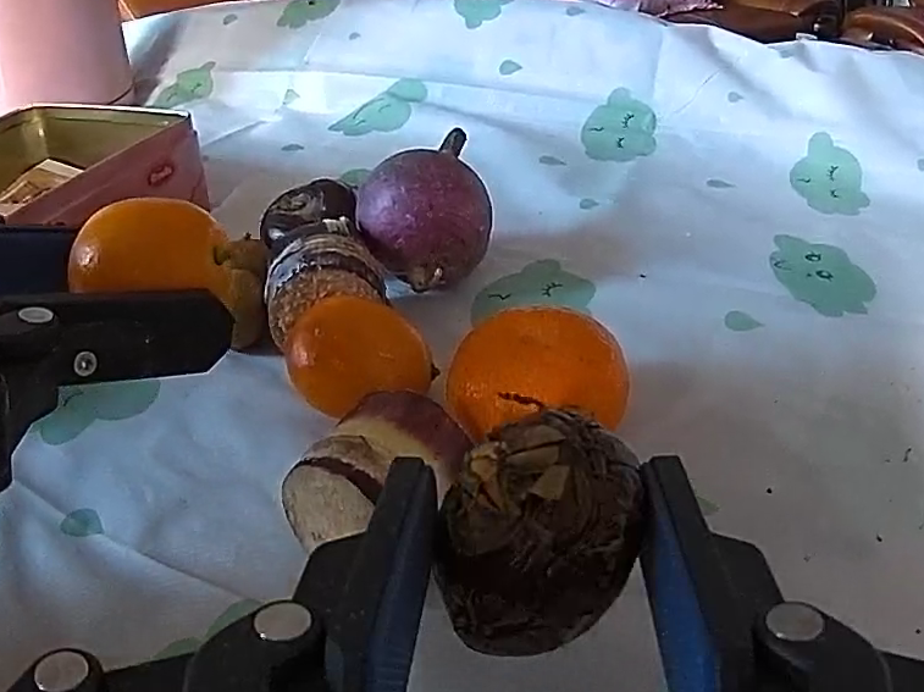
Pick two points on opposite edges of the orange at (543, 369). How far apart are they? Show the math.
Physical size ~ 4.6 cm
Opposite edges: (447, 377), (625, 363)
Size in the image = sqrt((625 - 447)**2 + (377 - 363)**2) = 179 px
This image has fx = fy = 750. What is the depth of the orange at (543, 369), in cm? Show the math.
Distance = focal length * physical size / size in the image = 750 * 4.6 / 179 = 19.3 cm
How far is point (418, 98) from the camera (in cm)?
45.3
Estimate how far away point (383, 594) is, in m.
0.079
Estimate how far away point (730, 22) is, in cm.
288.2
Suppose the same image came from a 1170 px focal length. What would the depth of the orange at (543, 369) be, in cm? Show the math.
Distance = focal length * physical size / size in the image = 1170 * 4.6 / 179 = 30.1 cm
